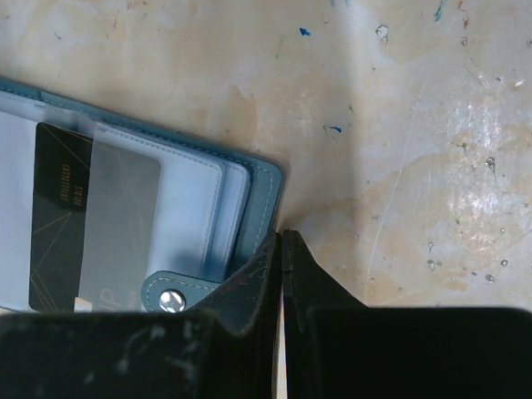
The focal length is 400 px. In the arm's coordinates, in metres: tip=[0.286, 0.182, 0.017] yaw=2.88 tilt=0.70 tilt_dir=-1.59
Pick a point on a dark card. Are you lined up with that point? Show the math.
Dark card: at (63, 148)
Spot straight below the gripper: (286, 234)
Gap right in the image ≈ -0.085 m
Gap up in the image ≈ 0.033 m
Image right, in the arm's axes = (cos(yaw), sin(yaw)) = (cos(2.88), sin(2.88)) = (-0.966, 0.259)
Image up, in the arm's axes = (-sin(yaw), cos(yaw)) = (-0.259, -0.966)
Move = gap right * image right + gap up * image up = -0.085 * (-0.966, 0.259) + 0.033 * (-0.259, -0.966) = (0.074, -0.054) m
Goal = tip + move = (0.286, 0.182) + (0.074, -0.054) = (0.360, 0.128) m
Distance to move = sqrt(0.074^2 + (-0.054)^2) = 0.092 m
Lined up (within 0.02 m)? 0.092 >= 0.02, so no
